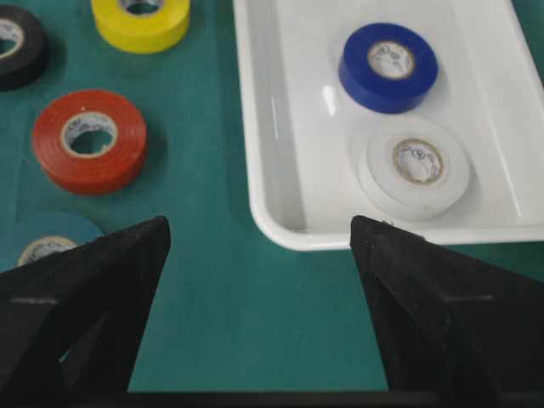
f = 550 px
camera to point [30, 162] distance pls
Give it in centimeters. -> Roughly 37.2 cm
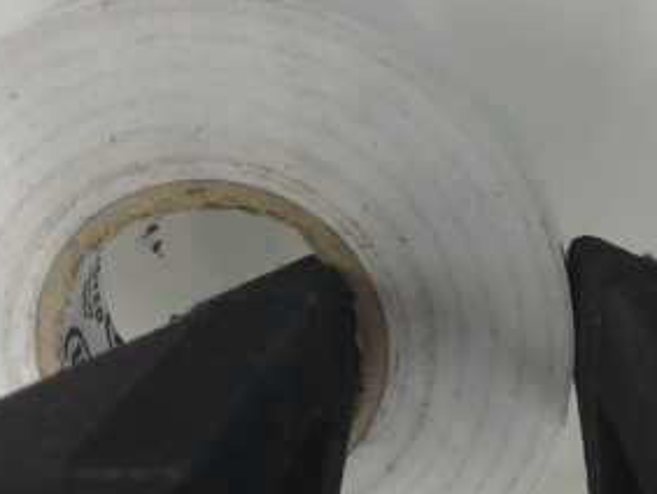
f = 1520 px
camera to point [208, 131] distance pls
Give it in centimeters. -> Roughly 13.3 cm
